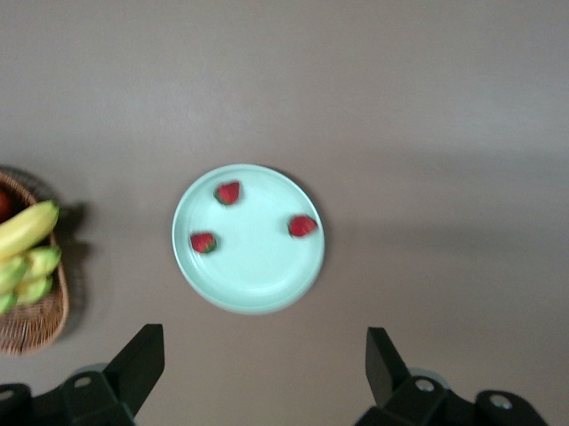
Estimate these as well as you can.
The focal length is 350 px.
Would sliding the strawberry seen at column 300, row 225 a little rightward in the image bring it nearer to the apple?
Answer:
no
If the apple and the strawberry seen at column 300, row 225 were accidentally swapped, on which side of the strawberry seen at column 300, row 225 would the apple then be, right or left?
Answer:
right
